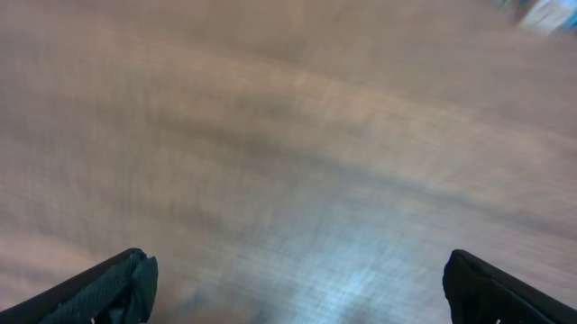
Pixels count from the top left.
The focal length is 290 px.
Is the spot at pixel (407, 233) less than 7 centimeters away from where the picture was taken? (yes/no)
No.

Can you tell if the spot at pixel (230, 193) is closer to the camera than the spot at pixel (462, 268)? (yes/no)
No.

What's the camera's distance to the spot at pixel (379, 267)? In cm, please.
14.7 centimeters.

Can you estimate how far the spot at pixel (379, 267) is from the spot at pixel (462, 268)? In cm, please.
6.6 centimeters.

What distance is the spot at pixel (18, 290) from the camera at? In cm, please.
12.9 centimeters.

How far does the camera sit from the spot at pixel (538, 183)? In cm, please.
18.2 centimeters.

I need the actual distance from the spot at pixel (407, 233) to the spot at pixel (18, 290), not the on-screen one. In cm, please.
18.7 centimeters.

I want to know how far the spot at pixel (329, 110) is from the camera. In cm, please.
20.2 centimeters.

